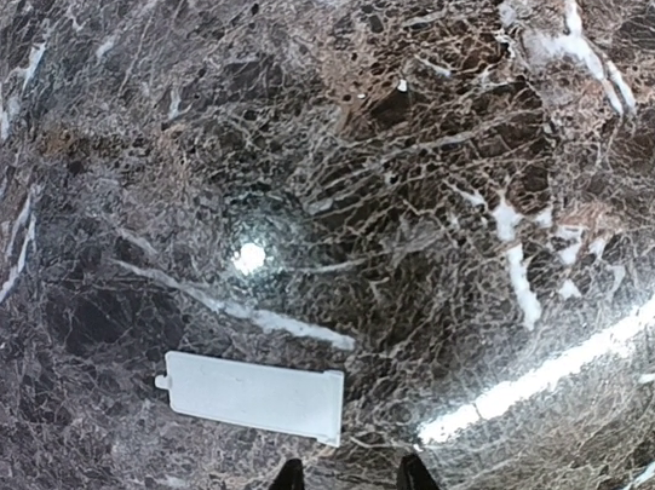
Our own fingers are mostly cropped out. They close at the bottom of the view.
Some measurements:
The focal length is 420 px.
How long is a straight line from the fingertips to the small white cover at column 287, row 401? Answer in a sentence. The gap between the jaw tips and the small white cover at column 287, row 401 is about 4.1 cm.
